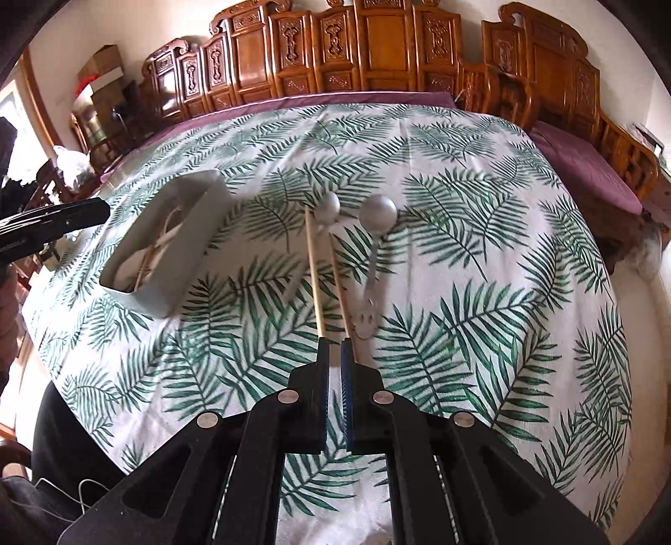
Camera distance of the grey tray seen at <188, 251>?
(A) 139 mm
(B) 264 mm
(B)
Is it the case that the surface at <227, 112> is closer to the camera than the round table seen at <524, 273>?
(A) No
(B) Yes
(A)
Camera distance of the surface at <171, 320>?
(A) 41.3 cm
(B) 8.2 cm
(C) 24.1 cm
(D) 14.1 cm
(C)
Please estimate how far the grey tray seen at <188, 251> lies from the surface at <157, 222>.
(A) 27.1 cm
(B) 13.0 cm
(B)
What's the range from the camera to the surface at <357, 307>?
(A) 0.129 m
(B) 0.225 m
(B)
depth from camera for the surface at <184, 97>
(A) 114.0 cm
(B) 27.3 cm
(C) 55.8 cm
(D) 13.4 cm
(A)
